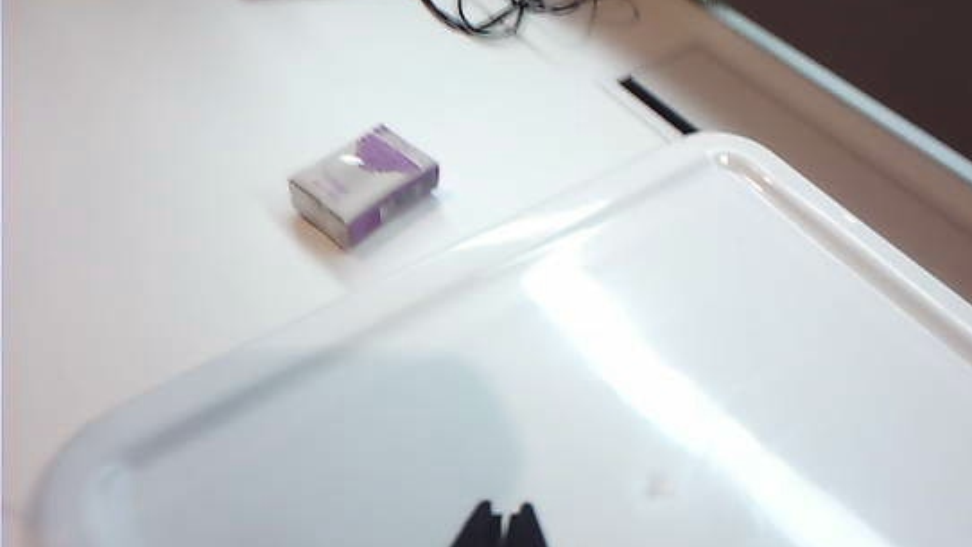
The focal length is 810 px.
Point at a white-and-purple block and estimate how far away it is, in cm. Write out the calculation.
Location: (366, 183)
Opposite edges: (309, 221), (415, 147)
Size in pixels = √((415 - 309)² + (221 - 147)²) = 129 px
Real size ≈ 7.8 cm
Distance from the camera = focal length · real size / size in pixels = 810 · 7.8 / 129 = 49.0 cm
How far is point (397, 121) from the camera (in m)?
0.579
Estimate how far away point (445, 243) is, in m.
0.504
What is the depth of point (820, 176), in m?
0.580
